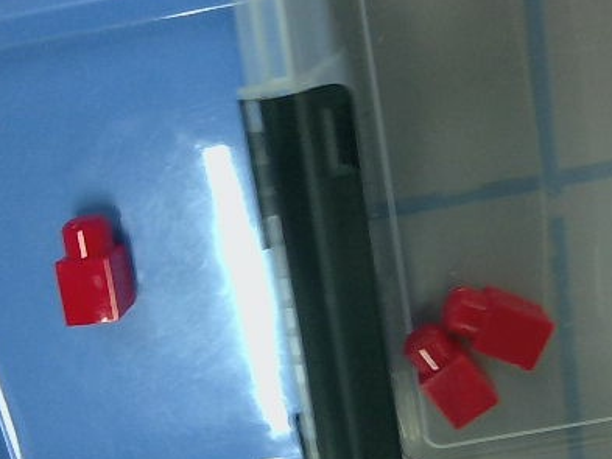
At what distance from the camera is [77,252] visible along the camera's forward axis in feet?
1.315

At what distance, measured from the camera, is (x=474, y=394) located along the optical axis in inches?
15.19

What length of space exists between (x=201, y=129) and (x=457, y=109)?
14.4 cm

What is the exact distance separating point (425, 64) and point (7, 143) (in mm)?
241

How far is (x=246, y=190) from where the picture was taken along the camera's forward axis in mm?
420

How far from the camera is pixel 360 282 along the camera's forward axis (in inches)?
9.13

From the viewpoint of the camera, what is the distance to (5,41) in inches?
15.83

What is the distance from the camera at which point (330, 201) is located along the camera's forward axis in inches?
8.70

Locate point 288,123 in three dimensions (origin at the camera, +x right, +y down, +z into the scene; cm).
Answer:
(-0.5, -3.1, 21.4)

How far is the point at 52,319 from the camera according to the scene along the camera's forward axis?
0.448 metres

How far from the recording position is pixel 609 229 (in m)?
0.381

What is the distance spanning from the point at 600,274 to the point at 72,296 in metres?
0.289

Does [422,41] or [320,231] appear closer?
[320,231]

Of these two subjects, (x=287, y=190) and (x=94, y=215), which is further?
(x=94, y=215)

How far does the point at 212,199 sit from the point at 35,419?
18.5cm

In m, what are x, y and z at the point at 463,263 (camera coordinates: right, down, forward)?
(0.085, 0.019, 0.387)

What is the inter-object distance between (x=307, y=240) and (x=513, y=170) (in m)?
0.193

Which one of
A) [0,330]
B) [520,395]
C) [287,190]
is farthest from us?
[0,330]

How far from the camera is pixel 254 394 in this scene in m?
0.450

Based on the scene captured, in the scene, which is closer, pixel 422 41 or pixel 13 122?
pixel 422 41

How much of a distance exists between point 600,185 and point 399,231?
0.358 feet

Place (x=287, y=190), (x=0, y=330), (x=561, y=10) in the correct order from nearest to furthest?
1. (x=287, y=190)
2. (x=561, y=10)
3. (x=0, y=330)

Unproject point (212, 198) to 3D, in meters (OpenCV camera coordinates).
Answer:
(-0.054, -0.018, 0.422)
